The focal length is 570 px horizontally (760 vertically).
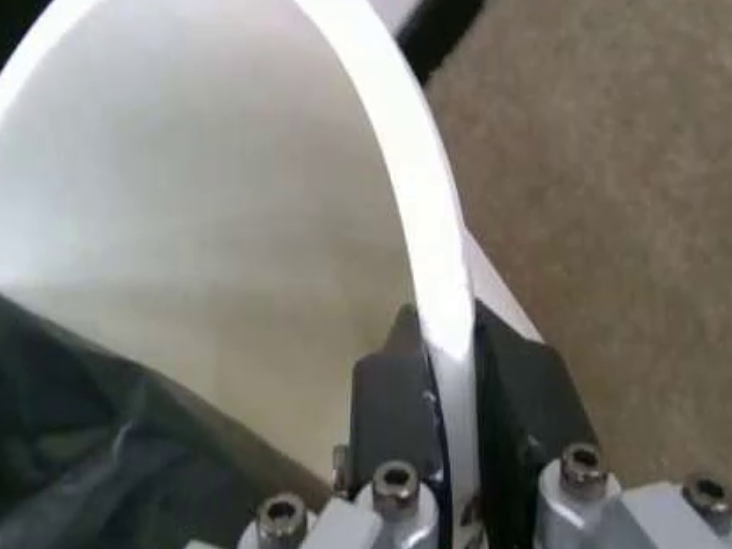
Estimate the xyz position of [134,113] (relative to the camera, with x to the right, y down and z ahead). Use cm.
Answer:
(-8.0, -4.2, 20.5)

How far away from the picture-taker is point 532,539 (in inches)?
3.57

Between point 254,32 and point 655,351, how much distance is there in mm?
294

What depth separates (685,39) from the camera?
0.38 metres

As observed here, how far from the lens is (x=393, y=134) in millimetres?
128

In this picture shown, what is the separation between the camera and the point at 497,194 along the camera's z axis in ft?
1.45

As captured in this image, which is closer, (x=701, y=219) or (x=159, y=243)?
(x=159, y=243)

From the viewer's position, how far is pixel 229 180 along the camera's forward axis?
21.4 cm

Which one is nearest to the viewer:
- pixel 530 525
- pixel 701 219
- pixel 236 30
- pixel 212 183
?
pixel 530 525

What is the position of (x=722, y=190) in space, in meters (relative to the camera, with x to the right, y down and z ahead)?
(0.219, -0.038, 0.346)

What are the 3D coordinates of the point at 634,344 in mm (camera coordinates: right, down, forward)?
(173, 33, 360)

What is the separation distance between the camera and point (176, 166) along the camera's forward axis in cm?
21.6

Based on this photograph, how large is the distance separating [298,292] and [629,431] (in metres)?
0.24

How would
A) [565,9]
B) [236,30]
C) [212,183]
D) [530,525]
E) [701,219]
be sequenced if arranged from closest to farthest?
1. [530,525]
2. [236,30]
3. [212,183]
4. [701,219]
5. [565,9]

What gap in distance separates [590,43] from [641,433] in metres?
0.21

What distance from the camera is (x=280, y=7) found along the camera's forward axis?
15.9cm

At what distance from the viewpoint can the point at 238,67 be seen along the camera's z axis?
184 millimetres

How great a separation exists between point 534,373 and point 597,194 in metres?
0.32

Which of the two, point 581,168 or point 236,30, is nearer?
point 236,30

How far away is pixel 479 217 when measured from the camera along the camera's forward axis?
0.45 metres

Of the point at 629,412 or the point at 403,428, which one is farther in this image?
the point at 629,412

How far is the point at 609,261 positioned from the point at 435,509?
1.094 ft

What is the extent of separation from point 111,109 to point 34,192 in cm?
4.5
